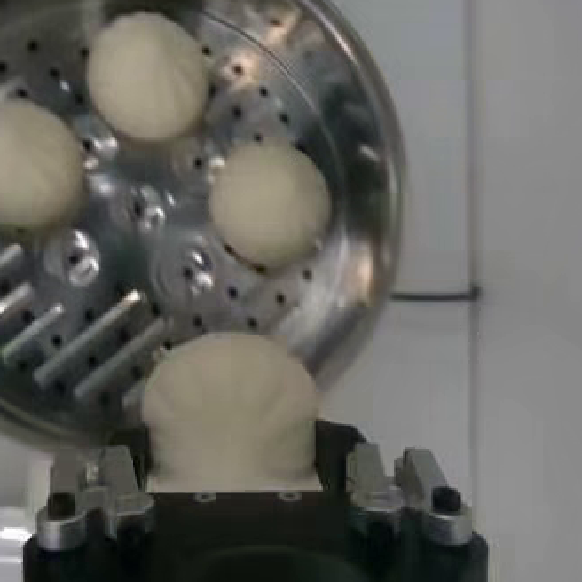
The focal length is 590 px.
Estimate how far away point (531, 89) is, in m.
0.581
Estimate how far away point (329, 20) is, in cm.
32.9
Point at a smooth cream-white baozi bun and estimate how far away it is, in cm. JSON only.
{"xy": [149, 86], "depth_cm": 33.9}
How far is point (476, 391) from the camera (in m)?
0.530
